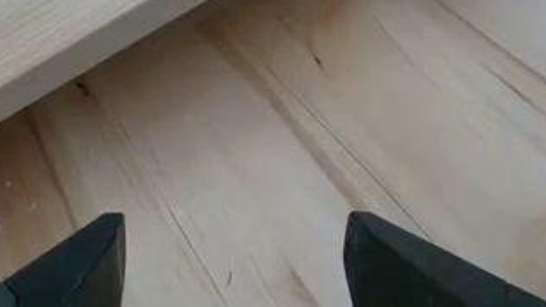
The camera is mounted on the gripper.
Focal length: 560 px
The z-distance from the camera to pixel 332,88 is 19.9 centimetres.
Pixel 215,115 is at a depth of 20.1 centimetres.
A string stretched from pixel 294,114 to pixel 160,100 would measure 5.3 centimetres.
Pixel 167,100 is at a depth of 21.0 centimetres.
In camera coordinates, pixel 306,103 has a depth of 19.8 centimetres.
